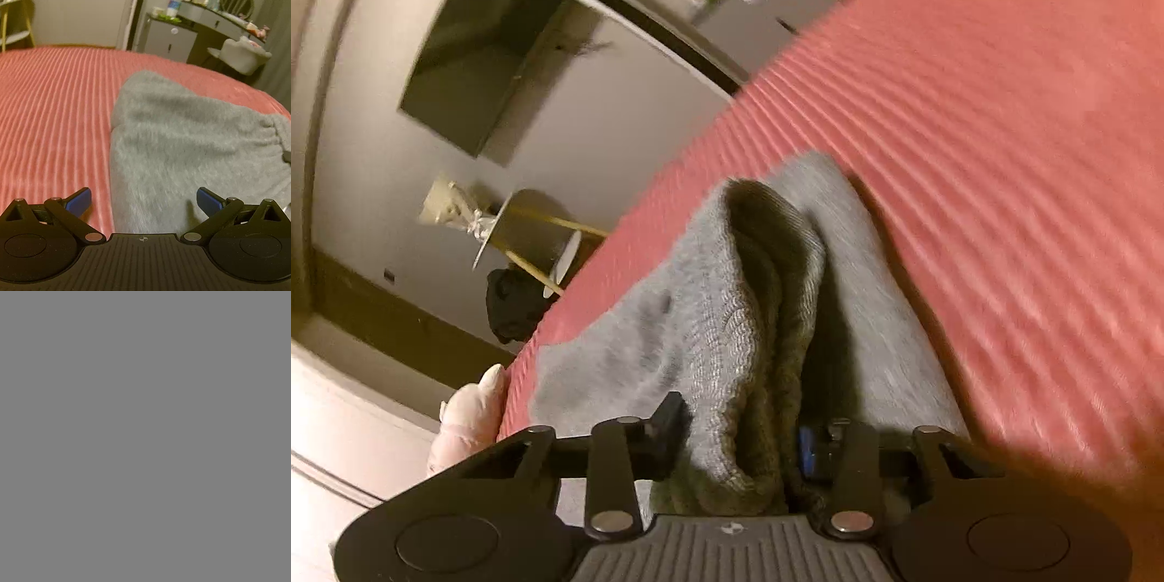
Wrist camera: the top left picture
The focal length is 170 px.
Depth of the pink bed at pixel <41, 112> from the viewer in centimeters? Answer in JSON.
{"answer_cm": 23}
How far is the spot at <99, 197> from me, looking through this camera in centimeters? Answer in JSON.
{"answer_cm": 17}
Quick check: how far is the spot at <99, 197> from the pink bed at pixel <41, 112> in centimeters? Answer in JSON.
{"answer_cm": 17}
The spot at <239, 35> — depth in centimeters? Answer in JSON.
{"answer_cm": 111}
Tell me how far it is between the spot at <65, 37> and the spot at <134, 46>. [centimeters] Answer in JSON.
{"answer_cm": 79}
What's the front-to-back distance from the spot at <2, 115> to the spot at <91, 18>, relative to the camera in centimeters? Answer in JSON.
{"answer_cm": 106}
